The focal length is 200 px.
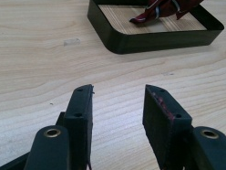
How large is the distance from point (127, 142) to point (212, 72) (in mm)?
178

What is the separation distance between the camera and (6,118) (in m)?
0.156

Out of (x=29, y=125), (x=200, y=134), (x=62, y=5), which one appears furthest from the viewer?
(x=62, y=5)

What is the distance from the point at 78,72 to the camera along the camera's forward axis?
211 millimetres

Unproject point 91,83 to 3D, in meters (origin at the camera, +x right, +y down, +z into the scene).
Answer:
(-0.023, -0.001, 0.207)

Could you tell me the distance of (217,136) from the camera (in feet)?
0.227

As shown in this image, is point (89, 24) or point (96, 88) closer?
point (96, 88)

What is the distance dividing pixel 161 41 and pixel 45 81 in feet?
0.525

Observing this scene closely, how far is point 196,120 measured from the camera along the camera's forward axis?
218mm

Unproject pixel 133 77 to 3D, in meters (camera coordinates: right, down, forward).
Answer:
(0.023, -0.009, 0.232)

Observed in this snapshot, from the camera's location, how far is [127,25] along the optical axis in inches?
11.04

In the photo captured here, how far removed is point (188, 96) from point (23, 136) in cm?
18.3

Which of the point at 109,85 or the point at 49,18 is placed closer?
the point at 109,85

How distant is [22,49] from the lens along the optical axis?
209 millimetres

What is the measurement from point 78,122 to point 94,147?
3.85 inches

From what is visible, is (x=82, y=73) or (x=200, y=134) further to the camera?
(x=82, y=73)

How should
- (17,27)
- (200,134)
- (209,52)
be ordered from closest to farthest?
1. (200,134)
2. (17,27)
3. (209,52)

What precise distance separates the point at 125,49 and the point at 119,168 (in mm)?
142

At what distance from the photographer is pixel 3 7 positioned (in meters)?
0.245

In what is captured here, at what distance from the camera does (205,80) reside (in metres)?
0.267

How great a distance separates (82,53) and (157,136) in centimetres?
16.7

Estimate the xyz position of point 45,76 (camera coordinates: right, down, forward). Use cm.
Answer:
(-6.8, -0.9, 19.5)

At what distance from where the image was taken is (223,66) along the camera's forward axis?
30.3cm
